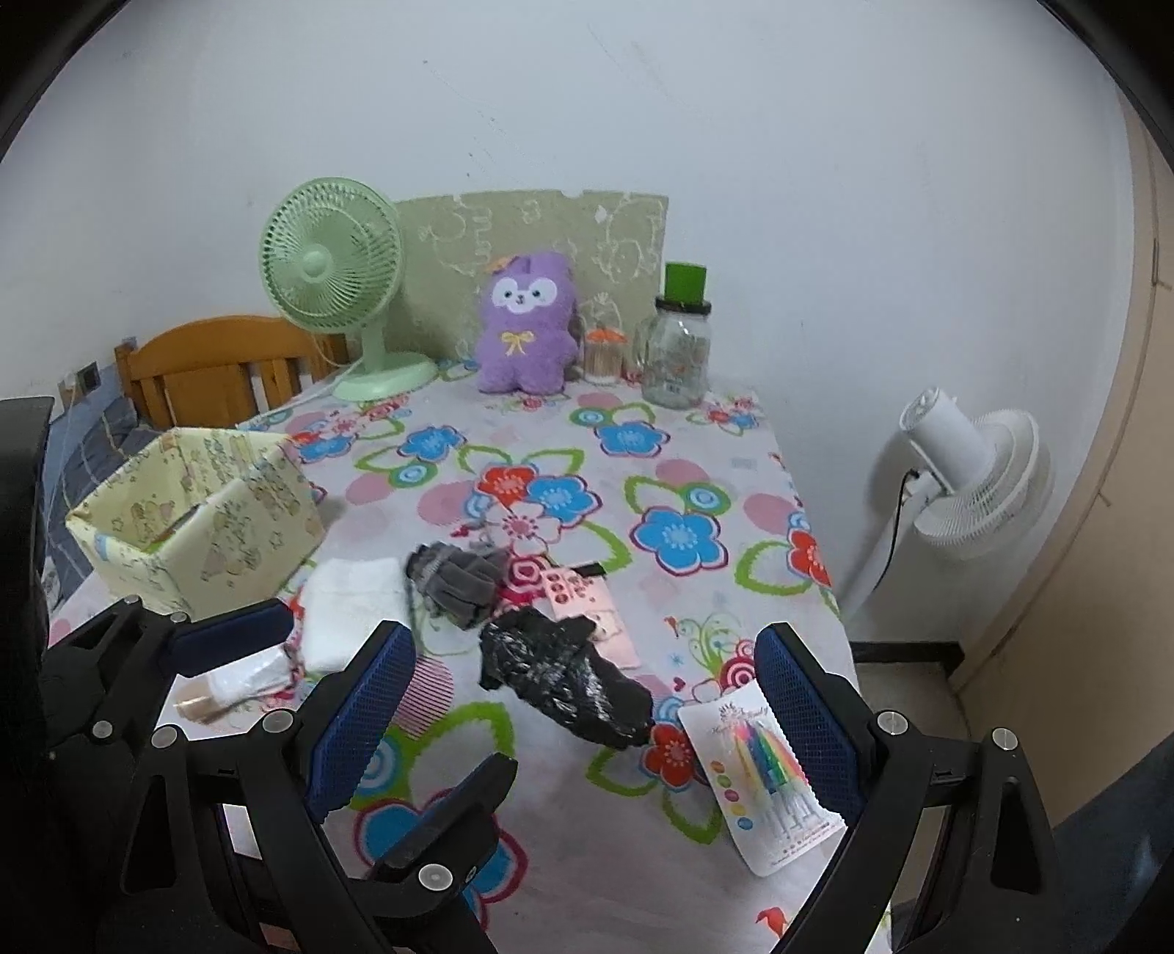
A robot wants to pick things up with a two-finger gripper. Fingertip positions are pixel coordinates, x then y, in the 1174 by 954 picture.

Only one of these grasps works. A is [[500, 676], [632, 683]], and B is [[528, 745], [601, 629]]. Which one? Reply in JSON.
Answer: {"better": "B", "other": "finger_hits_object"}

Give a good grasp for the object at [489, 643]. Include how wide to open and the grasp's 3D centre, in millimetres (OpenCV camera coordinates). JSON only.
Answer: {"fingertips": [[525, 729], [601, 638]], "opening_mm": 75, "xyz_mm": [-10, 99, 238]}

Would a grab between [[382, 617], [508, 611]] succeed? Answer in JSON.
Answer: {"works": false, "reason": "slips"}

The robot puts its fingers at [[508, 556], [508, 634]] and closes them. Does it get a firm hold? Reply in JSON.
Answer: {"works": false, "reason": "slips"}

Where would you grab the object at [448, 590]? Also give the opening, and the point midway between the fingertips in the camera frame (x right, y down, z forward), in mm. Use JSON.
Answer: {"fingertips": [[397, 598], [519, 589]], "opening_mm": 84, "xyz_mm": [-84, 60, 287]}

